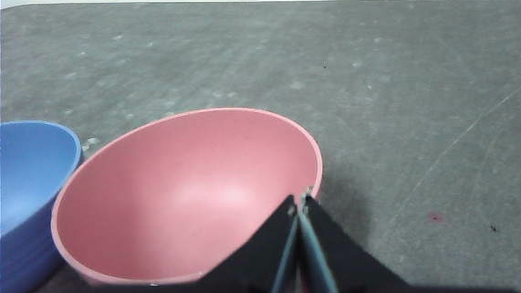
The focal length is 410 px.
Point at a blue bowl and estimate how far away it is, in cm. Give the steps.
Position in the image: (39, 150)
Edge pixels: (41, 121), (41, 281)
Apparent size = 281 - 121 = 160 px
Actual size ~ 11.3 cm
Depth = focal length * actual size / apparent size = 410 * 11.3 / 160 = 29.0 cm
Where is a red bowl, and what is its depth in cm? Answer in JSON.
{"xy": [173, 195], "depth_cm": 28.7}
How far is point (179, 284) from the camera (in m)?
0.058
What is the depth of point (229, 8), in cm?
76.4
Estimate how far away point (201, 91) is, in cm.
48.7
